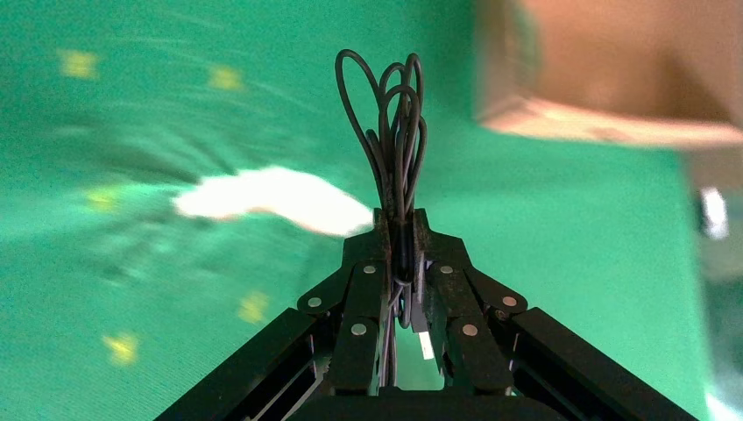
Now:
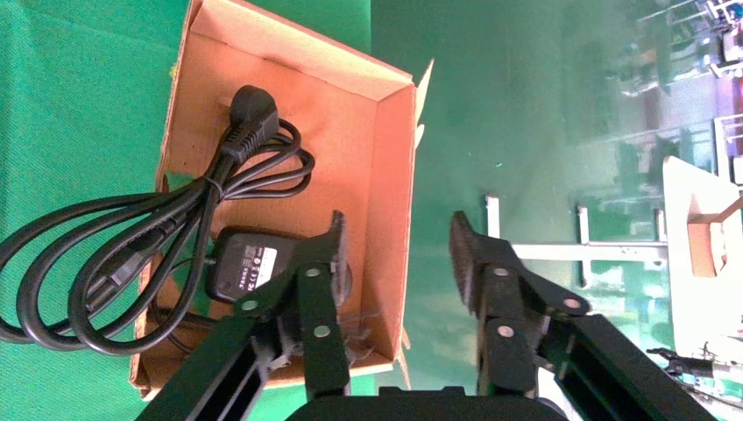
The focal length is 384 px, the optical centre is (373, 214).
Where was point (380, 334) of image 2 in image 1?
[692, 97]
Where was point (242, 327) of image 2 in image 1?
on the gripper
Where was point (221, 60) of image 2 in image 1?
out of view
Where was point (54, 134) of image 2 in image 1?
out of view
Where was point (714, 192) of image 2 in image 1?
out of view
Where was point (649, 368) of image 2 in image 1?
on the gripper
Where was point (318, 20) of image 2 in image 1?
out of view
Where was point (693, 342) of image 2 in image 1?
out of view
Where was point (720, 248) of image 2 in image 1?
out of view
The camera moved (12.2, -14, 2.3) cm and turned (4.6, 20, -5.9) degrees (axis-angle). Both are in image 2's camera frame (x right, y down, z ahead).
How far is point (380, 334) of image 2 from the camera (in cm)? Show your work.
Same point in image 1: (692, 97)
Lens distortion: small
Corrected for the turn = (692, 97) rotated by (-4.6, -20, 5.9) degrees = (514, 169)
Shift in y = 169 - 334 = -165 px
Pixels from centre = 169 - 214 = -45 px
Depth = (focal length * move down - pixels from centre * move ahead) / shift = (384 * (-14) - (-45) * 2.3) / (-165) = (-5376 - (-103.5)) / (-165) = -5272.5 / (-165) = 32.0 cm
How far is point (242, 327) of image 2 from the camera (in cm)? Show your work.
Same point in image 1: it moves with the camera, so can't triangulate
Depth by eye ≈ 9.7 cm
